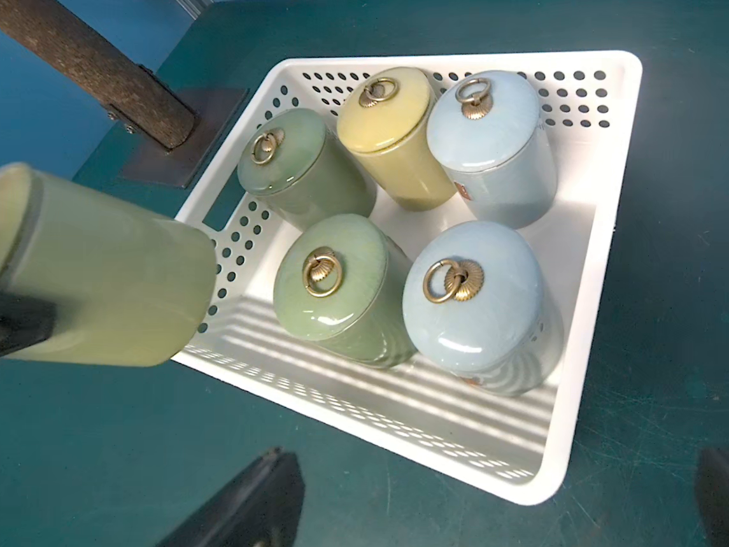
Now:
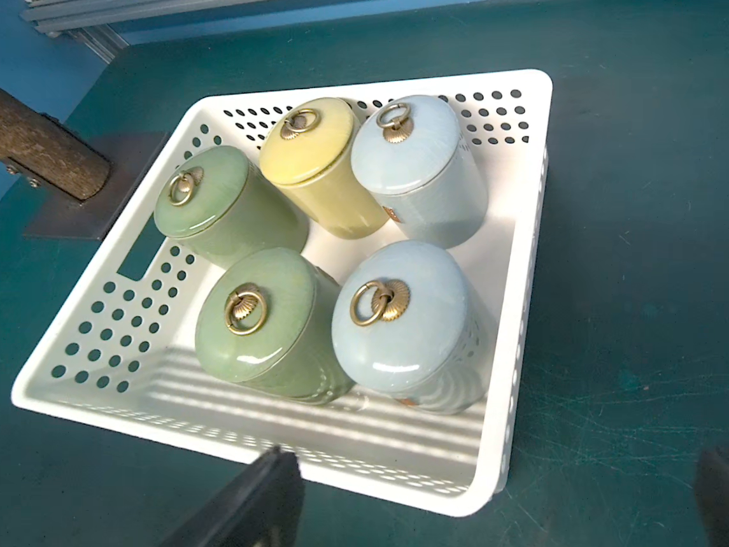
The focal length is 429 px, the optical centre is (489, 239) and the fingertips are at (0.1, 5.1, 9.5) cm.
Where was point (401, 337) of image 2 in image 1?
[473, 319]
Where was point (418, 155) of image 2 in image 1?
[495, 134]
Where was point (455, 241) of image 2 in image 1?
[523, 222]
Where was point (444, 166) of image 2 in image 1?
[522, 147]
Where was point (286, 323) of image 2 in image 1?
[359, 290]
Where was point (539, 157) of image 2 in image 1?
[624, 146]
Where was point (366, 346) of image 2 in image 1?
[437, 322]
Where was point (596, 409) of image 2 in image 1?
[660, 412]
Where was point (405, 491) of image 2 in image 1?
[469, 470]
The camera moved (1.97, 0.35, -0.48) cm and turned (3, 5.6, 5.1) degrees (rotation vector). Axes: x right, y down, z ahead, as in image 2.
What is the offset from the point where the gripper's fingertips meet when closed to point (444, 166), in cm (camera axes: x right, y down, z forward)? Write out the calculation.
Match in image 1: (522, 147)
Lens distortion: small
With the camera's turn undone = (522, 147) rotated by (-3, -5.6, -5.1) degrees = (473, 170)
Parallax in x = 473 - 444 = 29 px
Pixels from centre = 473 - 489 = -16 px
Depth = (focal length · move right - pixels from centre · move ahead) / parallax = (429 · 1.97 - (-16) · (-0.48)) / 29 = (845.13 - 7.68) / 29 = 837.45 / 29 = 28.9 cm
Right of the camera ≈ -3.0 cm
Down from the camera ≈ -4.6 cm
Offset = (right, down, depth) - fingertips = (-3.0, -4.6, 28.9) - (0.1, 5.1, 9.5) = (-3.1, -9.7, 19.4) cm
Between the fingers? no
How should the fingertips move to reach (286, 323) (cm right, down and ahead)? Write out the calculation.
Match in image 1: (359, 290)
Lens distortion: small
With the camera's turn undone = (359, 290) rotated by (-3, -5.6, -5.1) degrees = (317, 329)
Parallax in x = 317 - 286 = 31 px
Pixels from centre = 317 - 489 = -172 px
Depth = (focal length · move right - pixels from centre · move ahead) / parallax = (429 · 1.97 - (-172) · (-0.48)) / 31 = (845.13 - 82.56) / 31 = 762.57 / 31 = 24.6 cm
Right of the camera ≈ -11.6 cm
Down from the camera ≈ 4.5 cm
Offset = (right, down, depth) - fingertips = (-11.6, 4.5, 24.6) - (0.1, 5.1, 9.5) = (-11.7, -0.6, 15.1) cm
Between the fingers? no
